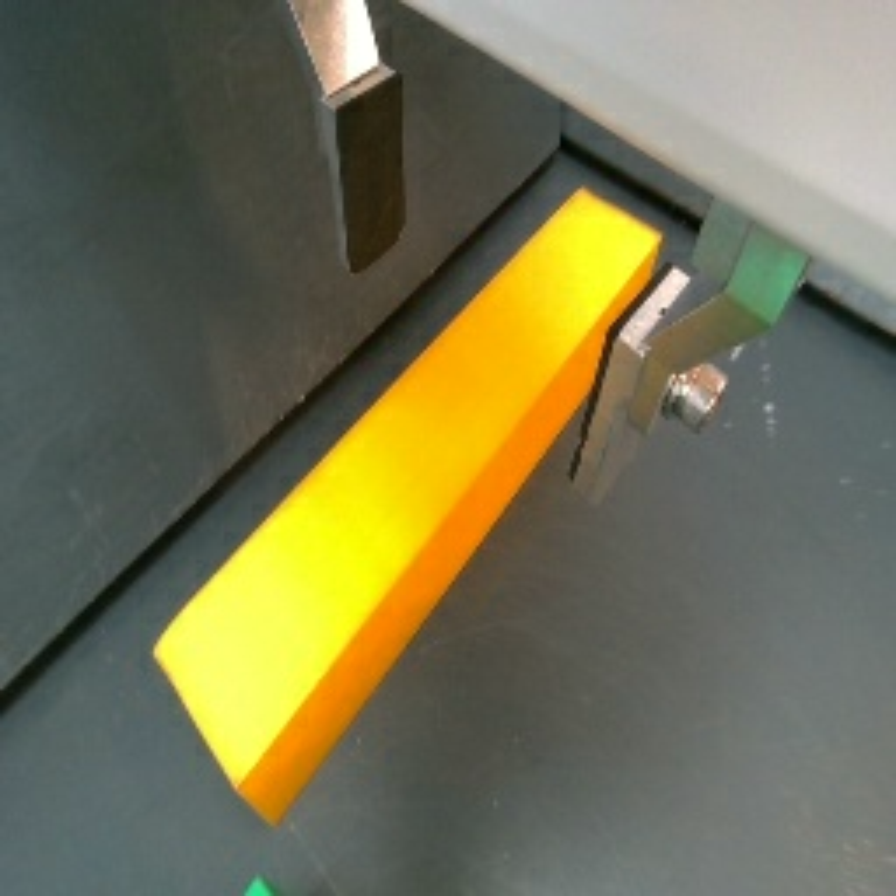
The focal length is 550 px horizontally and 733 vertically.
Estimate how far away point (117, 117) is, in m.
0.169
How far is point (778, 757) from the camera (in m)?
0.159
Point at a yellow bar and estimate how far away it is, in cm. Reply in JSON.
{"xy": [274, 659], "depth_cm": 13.4}
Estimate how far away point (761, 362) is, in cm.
23.1
